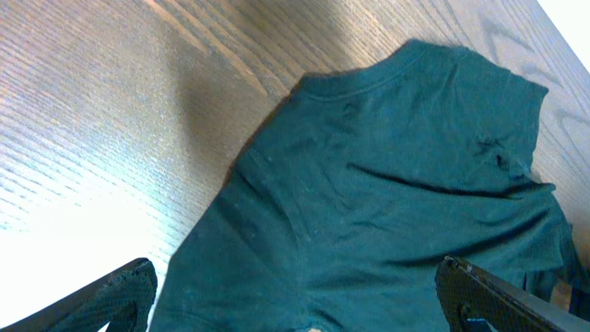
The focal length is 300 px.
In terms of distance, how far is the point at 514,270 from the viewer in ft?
1.416

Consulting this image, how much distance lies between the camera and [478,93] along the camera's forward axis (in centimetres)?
39.3

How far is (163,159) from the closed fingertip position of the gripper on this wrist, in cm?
18.7

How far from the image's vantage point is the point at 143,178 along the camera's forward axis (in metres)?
0.238

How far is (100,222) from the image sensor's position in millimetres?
227

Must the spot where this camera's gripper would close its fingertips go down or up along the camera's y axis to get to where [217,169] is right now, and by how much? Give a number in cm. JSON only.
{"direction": "up", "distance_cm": 3.1}

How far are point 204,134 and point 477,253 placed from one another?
1.245 feet

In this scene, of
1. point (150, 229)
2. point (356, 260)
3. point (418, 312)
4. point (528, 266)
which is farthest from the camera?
point (528, 266)

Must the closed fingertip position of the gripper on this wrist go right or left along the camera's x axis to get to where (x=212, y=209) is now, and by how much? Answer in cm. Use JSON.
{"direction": "left", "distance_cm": 7.3}

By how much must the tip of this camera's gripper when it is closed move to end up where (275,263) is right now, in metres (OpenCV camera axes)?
(-0.020, 0.058, 0.188)

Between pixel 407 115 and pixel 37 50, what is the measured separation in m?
0.337

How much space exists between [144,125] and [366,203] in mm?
227

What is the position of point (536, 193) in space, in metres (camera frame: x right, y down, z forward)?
(0.358, 0.040, 0.444)

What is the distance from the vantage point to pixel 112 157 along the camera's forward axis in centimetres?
22.8

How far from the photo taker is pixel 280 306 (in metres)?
0.287

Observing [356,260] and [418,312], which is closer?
[356,260]

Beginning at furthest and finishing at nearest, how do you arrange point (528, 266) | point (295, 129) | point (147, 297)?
point (528, 266), point (295, 129), point (147, 297)

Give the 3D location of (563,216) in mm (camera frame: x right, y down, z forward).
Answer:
(430, 81, 479)

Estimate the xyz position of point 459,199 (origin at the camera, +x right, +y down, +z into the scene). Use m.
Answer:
(0.207, 0.042, 0.380)

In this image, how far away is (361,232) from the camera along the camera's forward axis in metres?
0.323

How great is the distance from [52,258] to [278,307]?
189 millimetres

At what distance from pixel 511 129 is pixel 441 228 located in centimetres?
18.5

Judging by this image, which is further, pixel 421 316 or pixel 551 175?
pixel 551 175

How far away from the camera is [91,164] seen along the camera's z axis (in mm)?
223

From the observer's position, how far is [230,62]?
0.857ft

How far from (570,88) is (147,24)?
1.990 feet
